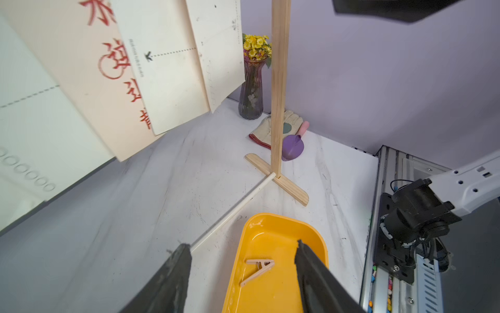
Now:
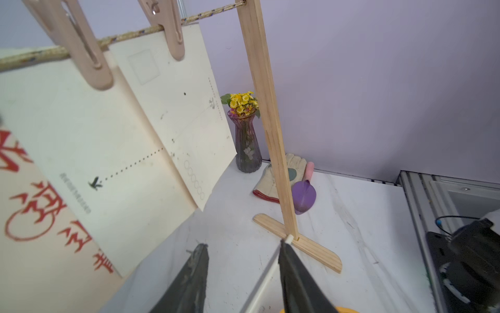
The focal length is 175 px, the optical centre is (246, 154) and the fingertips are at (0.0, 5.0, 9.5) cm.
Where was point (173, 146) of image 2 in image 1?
[202, 48]
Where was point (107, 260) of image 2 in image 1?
[148, 119]
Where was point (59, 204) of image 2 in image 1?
[126, 62]
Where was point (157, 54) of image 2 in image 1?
out of view
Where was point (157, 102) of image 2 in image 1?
[197, 4]
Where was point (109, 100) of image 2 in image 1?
out of view
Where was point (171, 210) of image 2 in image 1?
[191, 102]
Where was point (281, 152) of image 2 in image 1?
[282, 94]
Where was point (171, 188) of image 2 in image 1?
[193, 85]
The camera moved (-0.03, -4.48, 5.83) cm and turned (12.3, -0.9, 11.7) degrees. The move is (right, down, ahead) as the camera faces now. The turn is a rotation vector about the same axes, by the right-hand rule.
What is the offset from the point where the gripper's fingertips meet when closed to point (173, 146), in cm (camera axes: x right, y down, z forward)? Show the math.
Same point in image 1: (202, 48)
Lens distortion: small, but non-square pixels can throw off triangulation
Estimated depth ≈ 14.7 cm
Right of the camera = (x - centre x) × depth / focal length = (173 - 246) × 14.7 / 175 = -6.1 cm
Down from the camera = (y - centre y) × depth / focal length = (146 - 154) × 14.7 / 175 = -0.7 cm
Offset = (right, down, depth) - fingertips = (-6.1, -0.7, 14.7) - (0.0, 5.0, 9.5) = (-6.1, -5.7, 5.2) cm
Is that point where the fingertips would close? no
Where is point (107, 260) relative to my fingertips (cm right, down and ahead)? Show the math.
Same point in image 1: (148, 119)
Lens distortion: small, but non-square pixels can throw off triangulation
Estimated depth ≈ 12.4 cm
Right of the camera ≈ -9.8 cm
Down from the camera ≈ 7.1 cm
Offset = (right, down, depth) - fingertips = (-9.8, 7.1, 12.4) - (0.0, 5.0, 9.5) = (-9.8, 2.1, 2.9) cm
Is that point where the fingertips would close? no
